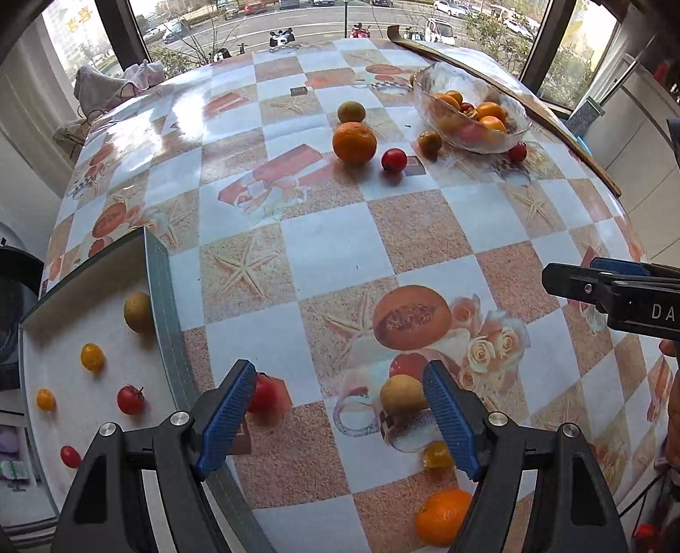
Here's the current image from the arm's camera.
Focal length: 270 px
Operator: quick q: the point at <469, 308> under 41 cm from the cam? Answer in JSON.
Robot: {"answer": true}
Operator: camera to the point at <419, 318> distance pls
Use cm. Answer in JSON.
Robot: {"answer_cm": 16.8}
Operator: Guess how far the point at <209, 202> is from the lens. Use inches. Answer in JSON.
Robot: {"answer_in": 8.1}
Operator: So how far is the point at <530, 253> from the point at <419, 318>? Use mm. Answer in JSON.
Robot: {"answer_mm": 120}
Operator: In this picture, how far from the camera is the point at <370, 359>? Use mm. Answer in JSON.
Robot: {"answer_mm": 157}
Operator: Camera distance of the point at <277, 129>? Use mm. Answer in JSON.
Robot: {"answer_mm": 240}
